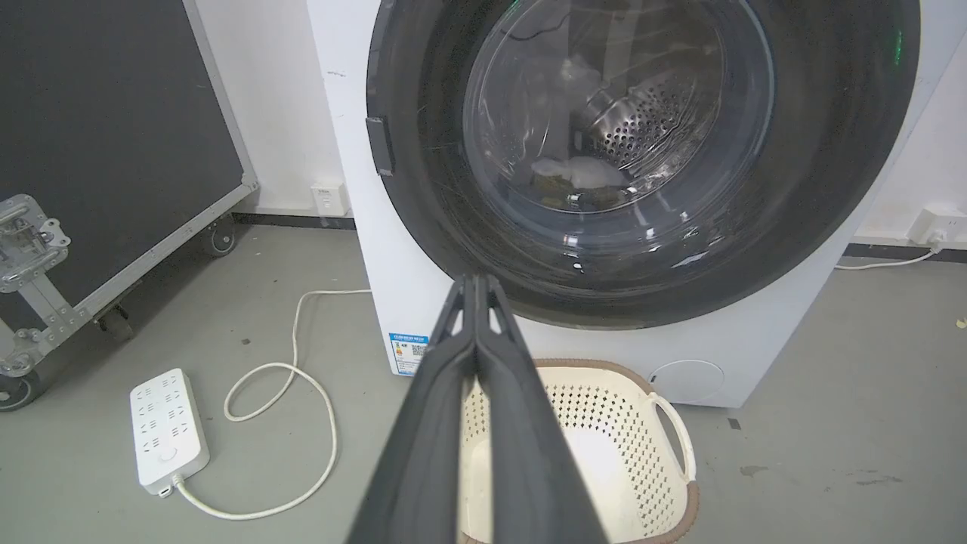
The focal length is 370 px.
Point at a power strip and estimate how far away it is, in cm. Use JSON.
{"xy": [169, 437], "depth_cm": 59.7}
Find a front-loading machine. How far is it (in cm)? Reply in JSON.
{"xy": [625, 153], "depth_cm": 43.4}
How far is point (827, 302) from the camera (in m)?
0.838
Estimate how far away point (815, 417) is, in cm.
61.6
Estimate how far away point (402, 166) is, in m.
0.409
